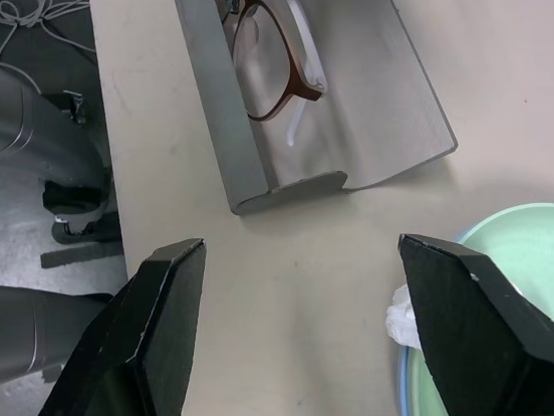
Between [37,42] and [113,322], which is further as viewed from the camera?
[37,42]

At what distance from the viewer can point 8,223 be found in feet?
2.641

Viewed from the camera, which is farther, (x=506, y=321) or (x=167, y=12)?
(x=167, y=12)

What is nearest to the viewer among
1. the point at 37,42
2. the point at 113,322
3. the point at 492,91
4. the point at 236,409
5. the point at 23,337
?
the point at 113,322

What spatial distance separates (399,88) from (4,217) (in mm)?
862

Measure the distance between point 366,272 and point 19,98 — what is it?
402 mm

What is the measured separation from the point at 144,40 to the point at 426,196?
0.190m

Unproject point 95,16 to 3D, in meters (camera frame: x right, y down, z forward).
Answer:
(-0.106, -0.113, 0.227)

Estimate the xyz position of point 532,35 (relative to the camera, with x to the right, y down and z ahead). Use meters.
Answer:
(0.194, -0.131, 0.309)

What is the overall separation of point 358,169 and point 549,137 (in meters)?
0.148

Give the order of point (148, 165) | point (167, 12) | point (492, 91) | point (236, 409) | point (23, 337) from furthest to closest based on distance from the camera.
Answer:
point (23, 337) > point (492, 91) > point (167, 12) > point (148, 165) > point (236, 409)

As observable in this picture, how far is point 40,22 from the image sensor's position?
2.921 ft

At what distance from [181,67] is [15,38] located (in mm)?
901

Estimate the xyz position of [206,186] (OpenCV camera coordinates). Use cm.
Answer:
(-3.7, -1.1, 20.8)

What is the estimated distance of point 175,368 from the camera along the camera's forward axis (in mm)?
73

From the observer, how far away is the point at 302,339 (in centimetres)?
19.5

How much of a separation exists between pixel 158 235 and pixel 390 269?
0.125 meters

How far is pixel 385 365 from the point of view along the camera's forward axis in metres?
0.200

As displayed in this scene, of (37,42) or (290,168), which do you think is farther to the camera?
(37,42)

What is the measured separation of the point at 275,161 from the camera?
0.219 meters

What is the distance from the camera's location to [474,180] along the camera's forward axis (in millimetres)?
250

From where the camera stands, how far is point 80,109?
858 mm

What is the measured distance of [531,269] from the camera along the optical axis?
22.5 centimetres
